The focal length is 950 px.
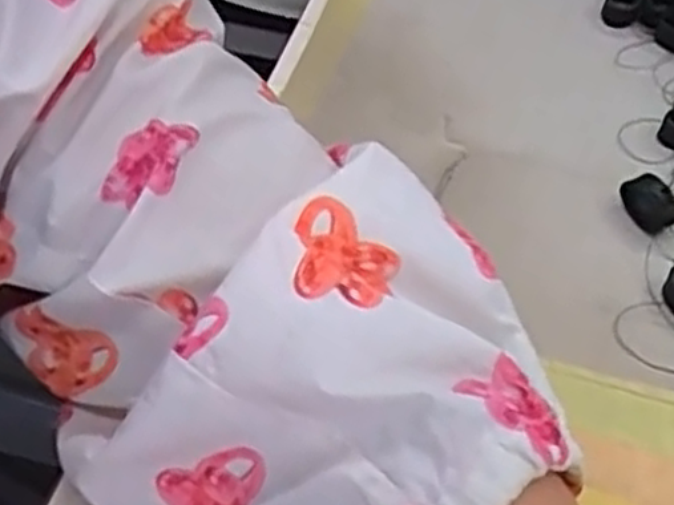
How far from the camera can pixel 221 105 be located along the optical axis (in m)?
0.265

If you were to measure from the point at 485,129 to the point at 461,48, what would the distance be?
6.0 centimetres

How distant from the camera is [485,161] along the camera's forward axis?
34.1 centimetres

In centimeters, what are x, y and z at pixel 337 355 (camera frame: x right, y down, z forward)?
(0.0, 2.2, 20.5)

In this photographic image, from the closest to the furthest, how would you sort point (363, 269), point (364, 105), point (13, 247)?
point (363, 269) → point (13, 247) → point (364, 105)

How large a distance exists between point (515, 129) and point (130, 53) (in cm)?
15.7

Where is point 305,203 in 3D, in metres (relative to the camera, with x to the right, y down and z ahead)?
(-0.007, -0.011, 0.223)

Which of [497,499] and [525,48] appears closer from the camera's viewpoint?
[497,499]

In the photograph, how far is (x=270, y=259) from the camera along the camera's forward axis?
0.214m

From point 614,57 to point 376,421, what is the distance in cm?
24.1

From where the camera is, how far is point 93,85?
261 mm

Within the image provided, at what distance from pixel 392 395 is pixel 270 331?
30 millimetres

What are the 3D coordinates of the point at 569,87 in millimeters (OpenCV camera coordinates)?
(92, -65, 373)

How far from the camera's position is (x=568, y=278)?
0.999 ft

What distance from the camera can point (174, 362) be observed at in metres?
0.213

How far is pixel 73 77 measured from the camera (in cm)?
26.3

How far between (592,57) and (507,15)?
43mm

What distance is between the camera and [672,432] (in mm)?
274

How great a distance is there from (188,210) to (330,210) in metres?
0.042

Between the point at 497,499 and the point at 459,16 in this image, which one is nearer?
the point at 497,499

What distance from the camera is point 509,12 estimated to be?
15.91 inches

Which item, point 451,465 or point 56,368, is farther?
point 56,368

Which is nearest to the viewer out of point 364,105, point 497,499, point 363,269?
point 497,499
